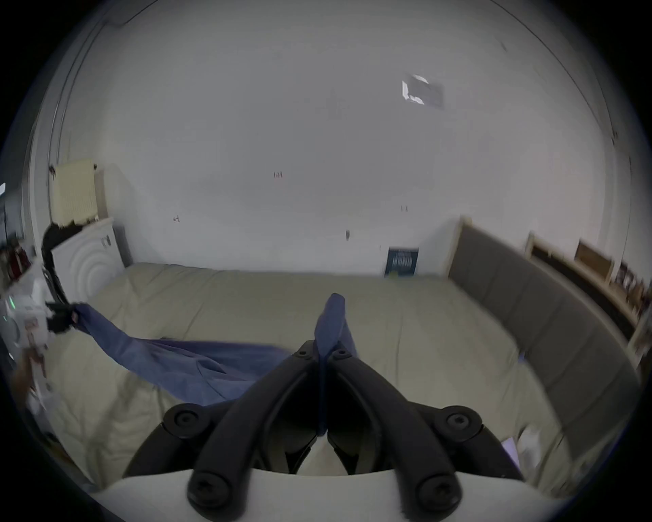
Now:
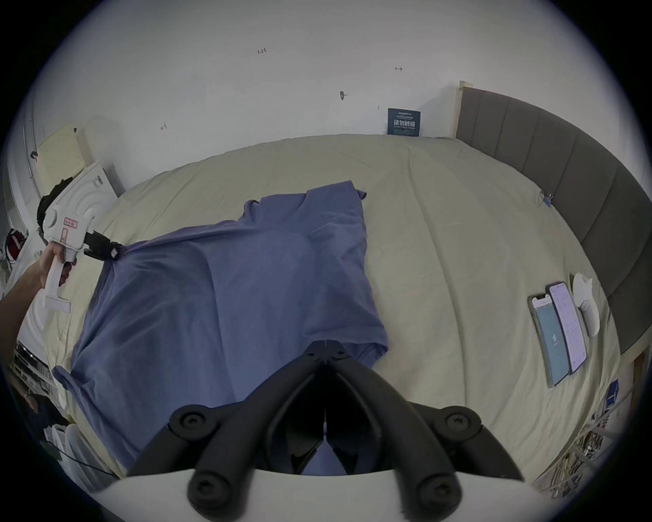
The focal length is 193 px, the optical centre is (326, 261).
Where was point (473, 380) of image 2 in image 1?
out of view
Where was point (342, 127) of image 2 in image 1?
[344, 265]
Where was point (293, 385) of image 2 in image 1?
on the gripper
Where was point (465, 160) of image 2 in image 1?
[450, 323]
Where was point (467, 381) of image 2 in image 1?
out of view
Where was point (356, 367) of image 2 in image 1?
on the gripper
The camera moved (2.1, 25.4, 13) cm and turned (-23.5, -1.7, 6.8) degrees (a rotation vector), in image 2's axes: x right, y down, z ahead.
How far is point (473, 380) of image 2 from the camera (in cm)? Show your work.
Same point in image 1: out of view, so can't triangulate
Depth ~ 13.6 cm
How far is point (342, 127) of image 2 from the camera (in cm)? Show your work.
Same point in image 1: (344, 265)
Lens distortion: too large to triangulate
Depth ~ 77.7 cm
